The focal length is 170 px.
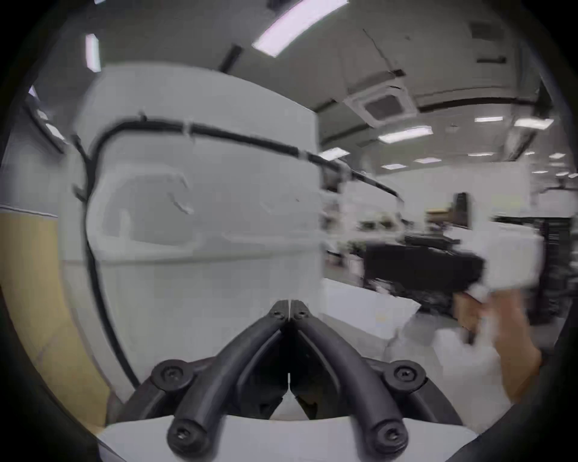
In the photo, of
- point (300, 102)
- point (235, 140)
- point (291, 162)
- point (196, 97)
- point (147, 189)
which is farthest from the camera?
point (300, 102)

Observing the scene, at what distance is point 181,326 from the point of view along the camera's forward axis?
0.468 meters

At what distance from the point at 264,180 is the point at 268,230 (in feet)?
0.691

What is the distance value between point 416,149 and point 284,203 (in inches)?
205.46

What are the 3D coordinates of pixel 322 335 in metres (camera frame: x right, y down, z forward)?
(0.016, 0.050, 0.071)

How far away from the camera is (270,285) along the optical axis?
2.269ft

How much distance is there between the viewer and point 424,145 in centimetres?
343.7

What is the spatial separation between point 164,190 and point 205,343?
1.867 ft

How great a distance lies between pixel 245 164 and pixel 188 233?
34.4cm

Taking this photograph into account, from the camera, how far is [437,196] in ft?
11.269

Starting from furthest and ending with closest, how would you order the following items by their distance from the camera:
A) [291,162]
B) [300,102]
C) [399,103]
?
[300,102] > [399,103] > [291,162]

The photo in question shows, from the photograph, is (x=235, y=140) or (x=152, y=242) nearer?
(x=235, y=140)

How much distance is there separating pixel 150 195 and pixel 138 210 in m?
0.062

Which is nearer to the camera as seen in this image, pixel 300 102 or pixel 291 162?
pixel 291 162

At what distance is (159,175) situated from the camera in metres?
0.443

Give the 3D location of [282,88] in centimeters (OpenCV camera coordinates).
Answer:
(-16.7, -371.6, 341.8)

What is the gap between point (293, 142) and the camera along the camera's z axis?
31.06 inches

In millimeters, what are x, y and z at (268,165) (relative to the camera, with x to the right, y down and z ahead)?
(-90, -285, 700)

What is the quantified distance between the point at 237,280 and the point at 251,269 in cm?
6.6

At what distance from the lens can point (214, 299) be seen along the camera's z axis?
55.3 centimetres

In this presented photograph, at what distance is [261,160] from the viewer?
681 mm

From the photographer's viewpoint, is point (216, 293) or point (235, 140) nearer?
point (235, 140)

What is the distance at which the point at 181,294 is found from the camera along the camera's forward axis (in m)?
0.484
